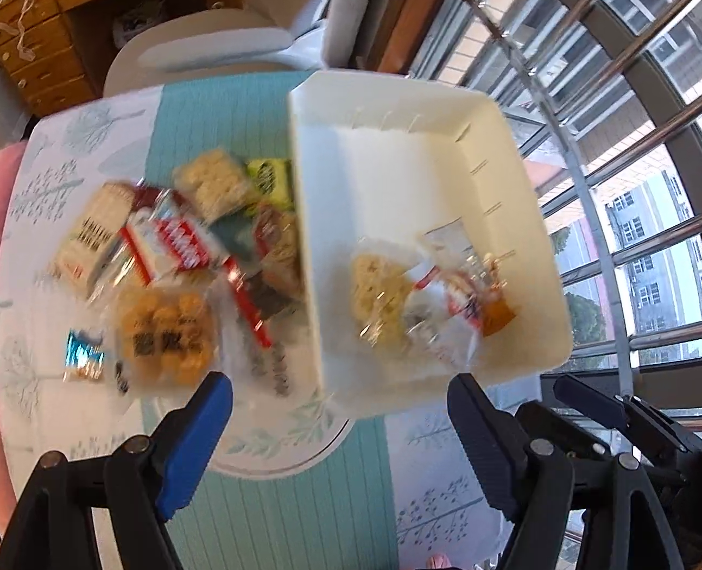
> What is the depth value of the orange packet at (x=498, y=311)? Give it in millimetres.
337 mm
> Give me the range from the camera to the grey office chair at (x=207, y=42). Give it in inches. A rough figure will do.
14 in
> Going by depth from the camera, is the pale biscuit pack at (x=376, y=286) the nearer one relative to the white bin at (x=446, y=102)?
Yes
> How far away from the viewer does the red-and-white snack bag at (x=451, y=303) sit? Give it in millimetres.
268 mm
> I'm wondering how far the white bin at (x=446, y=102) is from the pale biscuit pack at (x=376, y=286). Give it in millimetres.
242 mm
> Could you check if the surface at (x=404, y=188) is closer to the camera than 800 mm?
Yes
